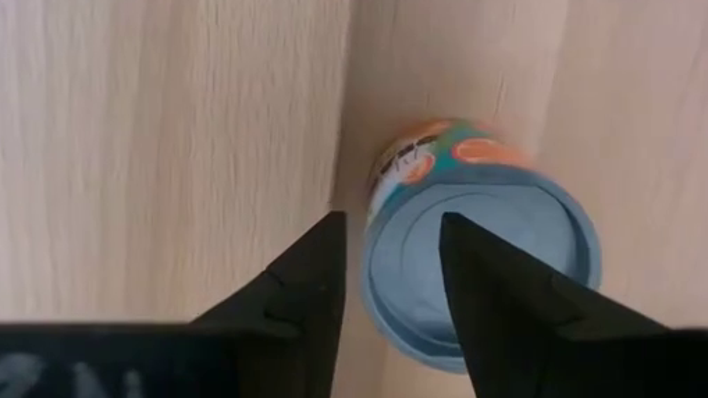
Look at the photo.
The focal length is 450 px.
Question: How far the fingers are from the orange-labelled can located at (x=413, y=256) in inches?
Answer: 0.7 inches

